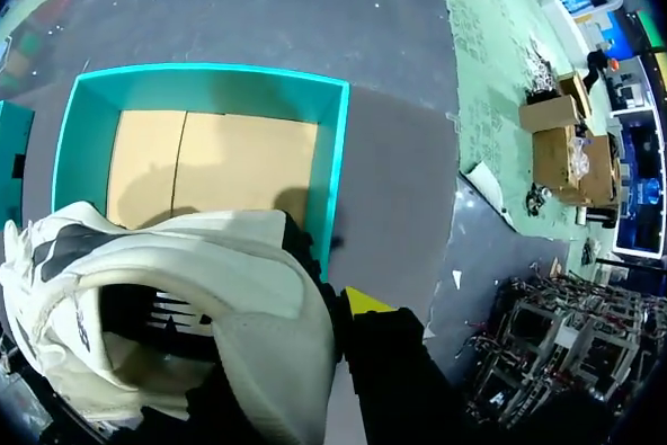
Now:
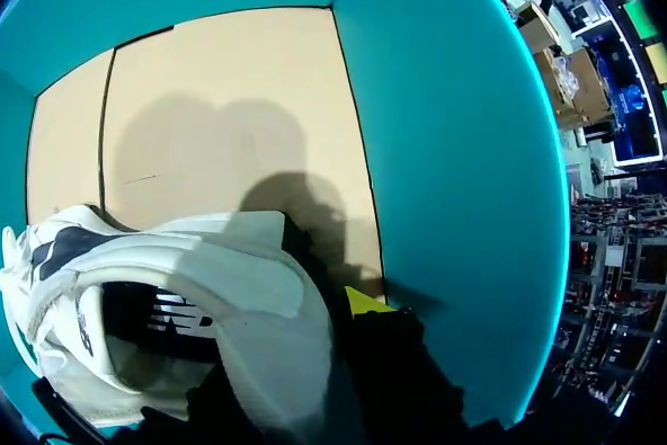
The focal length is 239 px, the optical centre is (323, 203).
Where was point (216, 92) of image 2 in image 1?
[242, 171]
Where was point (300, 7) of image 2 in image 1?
[299, 121]
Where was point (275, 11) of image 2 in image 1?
[283, 122]
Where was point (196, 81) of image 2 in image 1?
[233, 160]
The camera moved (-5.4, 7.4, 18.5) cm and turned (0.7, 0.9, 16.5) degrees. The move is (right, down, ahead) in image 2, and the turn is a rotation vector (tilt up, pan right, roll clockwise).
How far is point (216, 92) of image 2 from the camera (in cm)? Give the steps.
In image 1: (242, 171)
Lens distortion: too large to triangulate
Estimated depth ≈ 14.7 cm
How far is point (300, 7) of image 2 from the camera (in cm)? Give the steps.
In image 1: (299, 121)
Lens distortion: too large to triangulate
Estimated depth ≈ 16.2 cm
